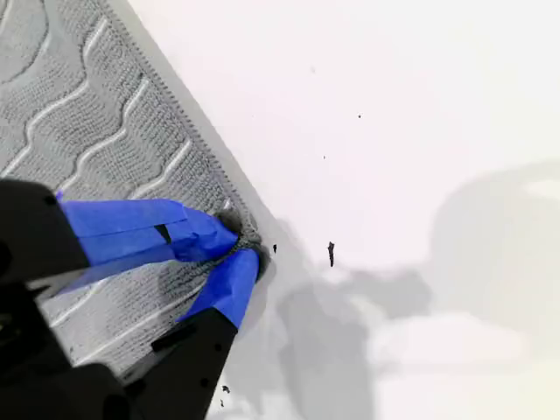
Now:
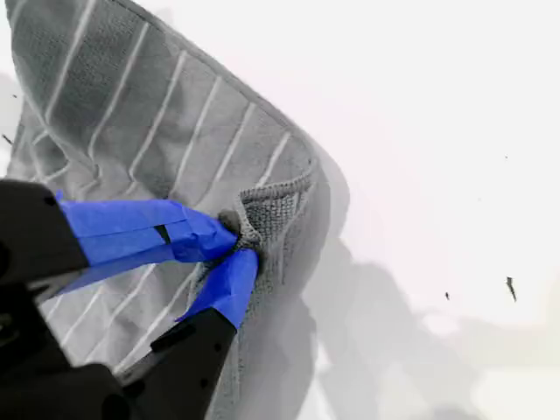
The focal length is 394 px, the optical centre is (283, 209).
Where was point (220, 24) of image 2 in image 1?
out of view
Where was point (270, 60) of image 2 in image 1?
out of view
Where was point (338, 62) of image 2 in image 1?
out of view
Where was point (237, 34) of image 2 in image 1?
out of view
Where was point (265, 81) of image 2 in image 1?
out of view
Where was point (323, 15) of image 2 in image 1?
out of view
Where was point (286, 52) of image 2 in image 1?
out of view
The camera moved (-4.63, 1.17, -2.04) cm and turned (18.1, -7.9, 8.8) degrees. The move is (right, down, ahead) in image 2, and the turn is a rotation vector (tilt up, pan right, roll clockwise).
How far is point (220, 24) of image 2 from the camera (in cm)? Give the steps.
Same point in image 1: out of view, so can't triangulate
Estimated depth: about 19.5 cm
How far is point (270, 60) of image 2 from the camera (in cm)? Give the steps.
Same point in image 1: out of view, so can't triangulate
Estimated depth: about 18.1 cm
